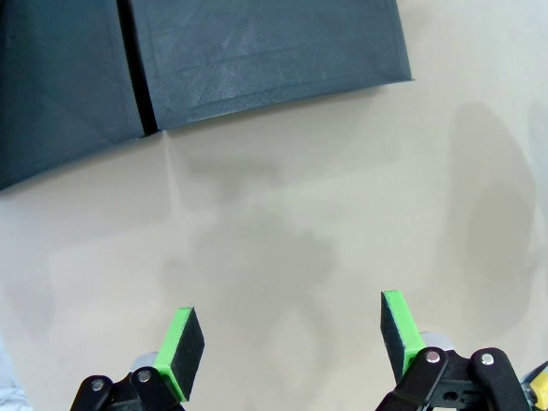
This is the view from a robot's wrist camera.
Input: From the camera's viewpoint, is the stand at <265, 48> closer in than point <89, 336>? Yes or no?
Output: Yes
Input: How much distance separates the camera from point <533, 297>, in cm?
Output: 34.7 cm
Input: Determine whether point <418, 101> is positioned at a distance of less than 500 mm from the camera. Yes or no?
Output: Yes
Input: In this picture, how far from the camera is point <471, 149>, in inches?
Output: 13.1 in
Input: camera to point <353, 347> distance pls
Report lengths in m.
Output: 0.326 m
